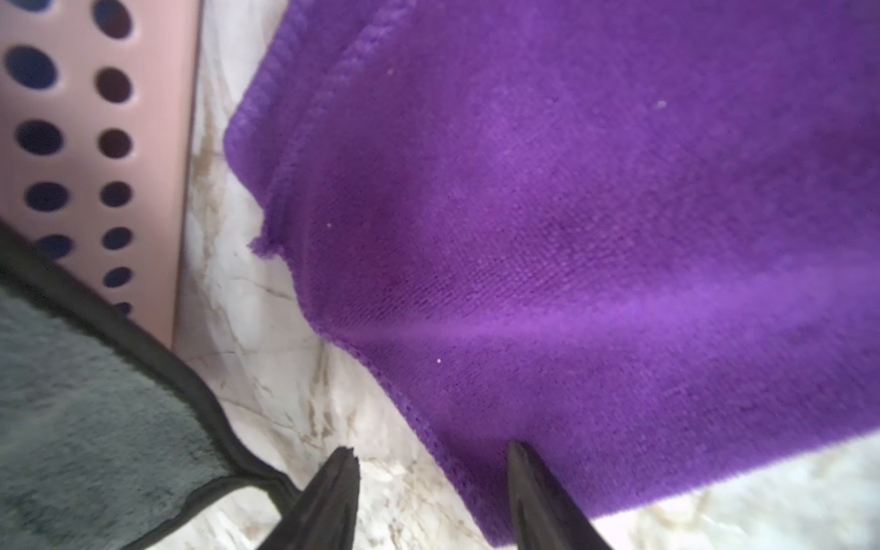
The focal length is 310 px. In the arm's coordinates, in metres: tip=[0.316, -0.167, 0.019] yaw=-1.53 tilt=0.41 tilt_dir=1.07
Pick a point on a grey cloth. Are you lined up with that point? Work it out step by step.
Grey cloth: at (72, 404)
Where the gripper would land: (437, 454)
Offset right in the image ≈ -0.094 m
Offset up in the image ≈ 0.021 m
Image right, in the arm's axes = (cos(yaw), sin(yaw)) = (cos(-1.53), sin(-1.53)) = (0.041, -0.999)
Image up, in the arm's axes = (-sin(yaw), cos(yaw)) = (0.999, 0.041)
Move = offset right × image right + offset up × image up = -0.094 × (0.041, -0.999) + 0.021 × (0.999, 0.041) = (0.017, 0.095) m
Goal = tip + move = (0.316, -0.167) + (0.017, 0.095) = (0.333, -0.072) m
Distance to move = √(0.017² + 0.095²) = 0.097 m
Lined up (within 0.02 m)? 0.097 ≥ 0.02, so no
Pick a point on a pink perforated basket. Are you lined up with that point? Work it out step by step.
Pink perforated basket: at (157, 191)
Where the gripper would land: (437, 454)
Offset right in the image ≈ -0.096 m
Offset up in the image ≈ 0.075 m
Image right, in the arm's axes = (cos(yaw), sin(yaw)) = (cos(-1.53), sin(-1.53)) = (0.041, -0.999)
Image up, in the arm's axes = (-sin(yaw), cos(yaw)) = (0.999, 0.041)
Move = offset right × image right + offset up × image up = -0.096 × (0.041, -0.999) + 0.075 × (0.999, 0.041) = (0.071, 0.099) m
Goal = tip + move = (0.316, -0.167) + (0.071, 0.099) = (0.387, -0.068) m
Distance to move = √(0.071² + 0.099²) = 0.122 m
Lined up (within 0.02 m)? 0.122 ≥ 0.02, so no
